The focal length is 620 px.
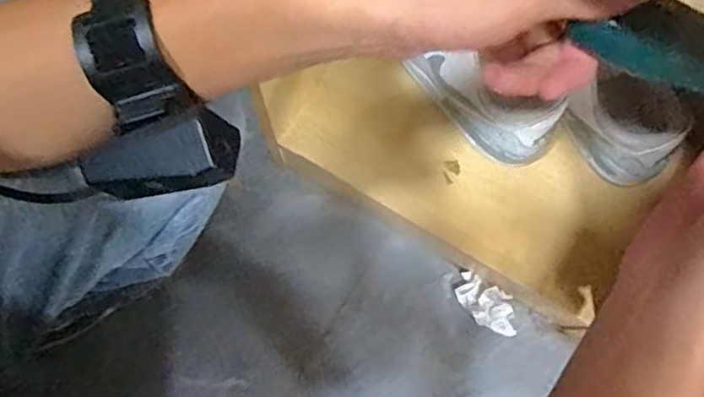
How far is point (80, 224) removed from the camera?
0.36 meters

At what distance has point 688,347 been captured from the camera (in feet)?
0.85

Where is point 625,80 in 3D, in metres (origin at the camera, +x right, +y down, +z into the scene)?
(0.245, -0.105, 0.558)

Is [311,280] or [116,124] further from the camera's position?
[311,280]

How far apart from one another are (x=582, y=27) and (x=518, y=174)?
1.315ft

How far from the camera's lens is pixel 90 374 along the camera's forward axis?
0.65 m

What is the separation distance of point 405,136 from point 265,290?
0.24m

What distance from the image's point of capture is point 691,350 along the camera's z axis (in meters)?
0.26

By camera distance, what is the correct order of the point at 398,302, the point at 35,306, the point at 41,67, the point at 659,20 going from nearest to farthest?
the point at 659,20 → the point at 41,67 → the point at 35,306 → the point at 398,302

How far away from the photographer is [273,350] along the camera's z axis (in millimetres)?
719

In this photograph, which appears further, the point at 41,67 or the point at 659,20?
the point at 41,67

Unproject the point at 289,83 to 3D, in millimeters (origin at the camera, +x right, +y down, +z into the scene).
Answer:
(-68, -125, 676)

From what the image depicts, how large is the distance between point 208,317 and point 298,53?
0.49 metres

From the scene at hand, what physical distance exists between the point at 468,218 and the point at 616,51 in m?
0.40

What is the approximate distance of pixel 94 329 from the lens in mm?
671

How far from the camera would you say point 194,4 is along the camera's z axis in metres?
0.27

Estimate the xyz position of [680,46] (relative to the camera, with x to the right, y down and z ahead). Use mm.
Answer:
(136, -63, 259)

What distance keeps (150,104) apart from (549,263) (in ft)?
1.57

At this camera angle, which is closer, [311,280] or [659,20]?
[659,20]

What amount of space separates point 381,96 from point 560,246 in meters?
0.25

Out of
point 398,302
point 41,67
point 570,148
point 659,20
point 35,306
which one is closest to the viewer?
point 659,20

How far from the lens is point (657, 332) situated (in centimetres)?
26.5

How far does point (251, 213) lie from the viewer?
2.456ft
